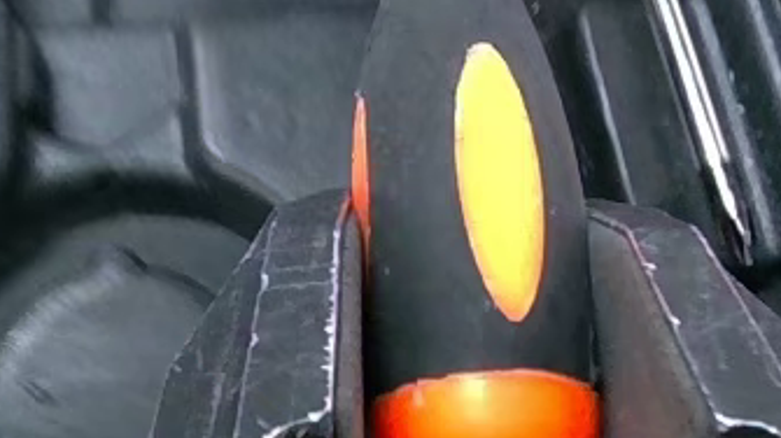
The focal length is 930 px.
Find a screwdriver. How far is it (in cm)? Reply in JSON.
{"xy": [467, 194], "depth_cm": 8.4}
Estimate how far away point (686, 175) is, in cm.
13.4
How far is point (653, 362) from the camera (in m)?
0.071
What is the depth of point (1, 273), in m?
0.111
